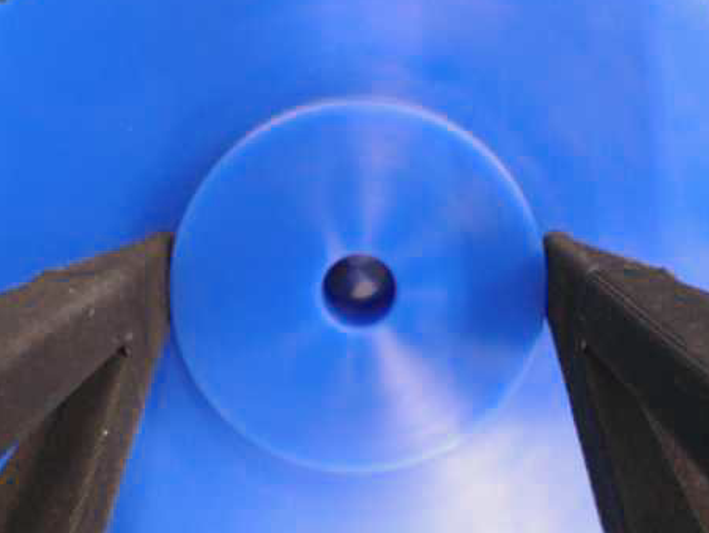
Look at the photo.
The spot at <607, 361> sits 140 mm from the camera.
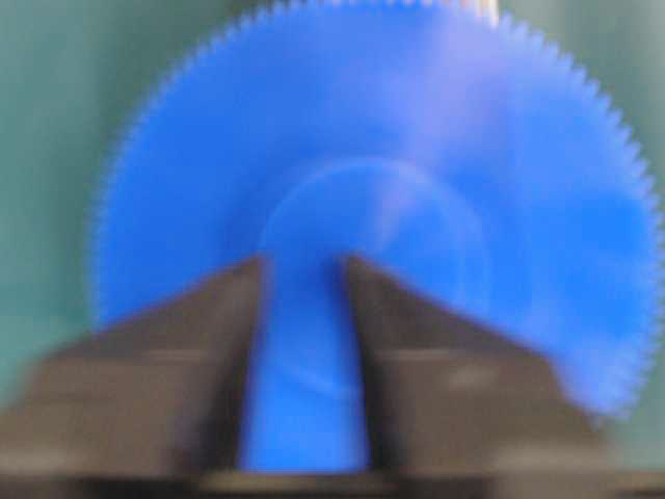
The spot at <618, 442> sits 90 mm from the camera.
